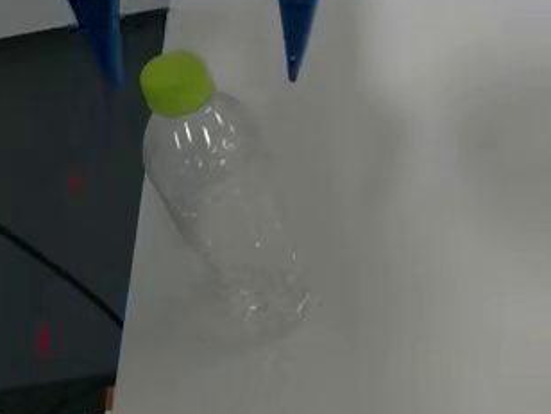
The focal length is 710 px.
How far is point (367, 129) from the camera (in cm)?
54.4
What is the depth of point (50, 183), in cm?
166.2
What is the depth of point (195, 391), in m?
0.421
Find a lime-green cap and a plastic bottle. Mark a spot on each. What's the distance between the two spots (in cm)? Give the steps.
Lime-green cap: at (178, 81), depth ≈ 30.2 cm
Plastic bottle: at (204, 158), depth ≈ 32.1 cm
Gap across the image ≈ 3.1 cm
Depth gap = 32.1 − 30.2 = 1.9 cm
Straight-line distance = √(gap across the image² + depth gap²) = √(3.1² + 1.9²) = 3.6 cm
